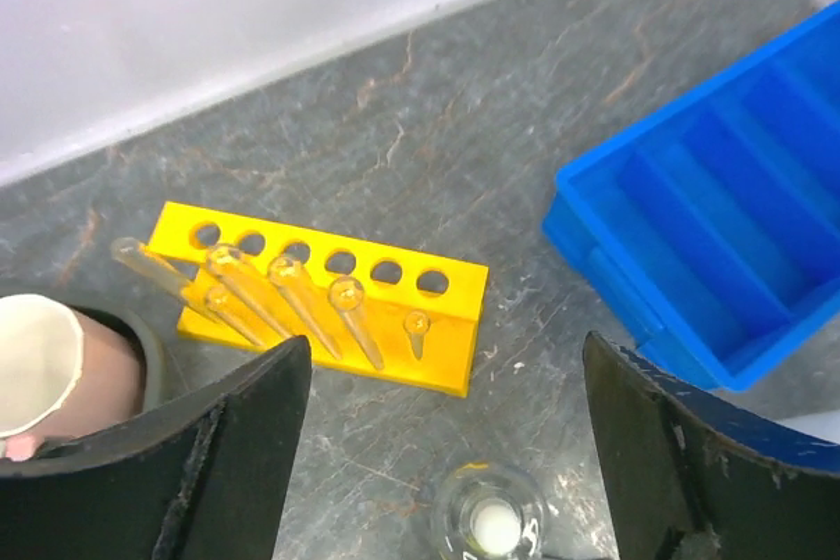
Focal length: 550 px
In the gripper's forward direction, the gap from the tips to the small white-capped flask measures 0.3 inches.
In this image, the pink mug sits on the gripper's left.
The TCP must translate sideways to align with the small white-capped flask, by 0.8 inches right.
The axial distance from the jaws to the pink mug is 3.9 inches.
